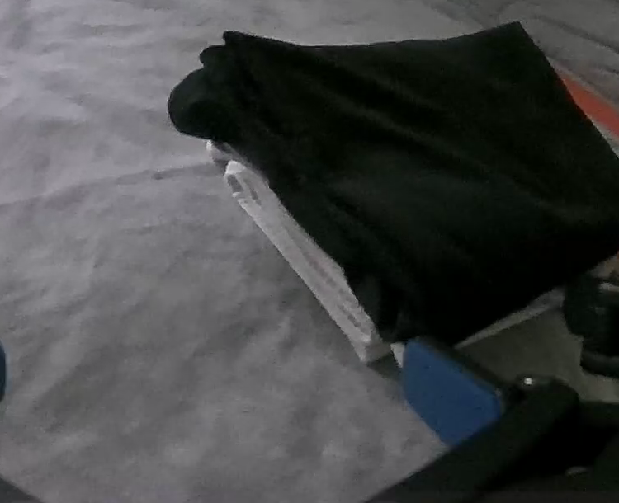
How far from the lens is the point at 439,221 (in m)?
0.23

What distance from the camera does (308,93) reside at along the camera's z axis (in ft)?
0.83

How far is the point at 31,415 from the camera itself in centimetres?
18.8

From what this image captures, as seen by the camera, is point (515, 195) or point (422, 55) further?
point (422, 55)

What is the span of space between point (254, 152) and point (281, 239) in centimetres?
4.1

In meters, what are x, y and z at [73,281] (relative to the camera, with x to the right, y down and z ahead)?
(-0.092, 0.013, 0.232)

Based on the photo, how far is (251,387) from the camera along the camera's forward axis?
223 millimetres

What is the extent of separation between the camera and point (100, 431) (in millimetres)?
193

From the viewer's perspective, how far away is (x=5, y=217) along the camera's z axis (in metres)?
0.24

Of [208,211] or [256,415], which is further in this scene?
[208,211]

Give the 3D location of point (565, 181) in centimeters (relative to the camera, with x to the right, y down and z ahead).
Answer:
(13.6, -3.4, 30.5)

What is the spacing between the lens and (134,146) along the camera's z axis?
30.1 cm

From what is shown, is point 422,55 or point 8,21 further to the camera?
point 8,21

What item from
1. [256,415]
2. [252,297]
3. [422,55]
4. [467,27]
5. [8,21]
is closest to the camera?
[256,415]

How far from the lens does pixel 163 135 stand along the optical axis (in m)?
0.31

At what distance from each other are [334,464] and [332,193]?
9.8 cm

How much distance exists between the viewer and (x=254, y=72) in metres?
0.25

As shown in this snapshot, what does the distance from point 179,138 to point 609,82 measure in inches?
14.65

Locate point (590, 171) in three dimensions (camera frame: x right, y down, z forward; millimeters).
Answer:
(160, -41, 322)

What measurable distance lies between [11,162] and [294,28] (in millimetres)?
251

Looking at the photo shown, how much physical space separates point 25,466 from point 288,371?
0.335 ft

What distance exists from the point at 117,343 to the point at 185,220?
0.242 feet

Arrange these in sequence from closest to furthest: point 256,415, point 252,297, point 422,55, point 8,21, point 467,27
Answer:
point 256,415 < point 252,297 < point 422,55 < point 8,21 < point 467,27
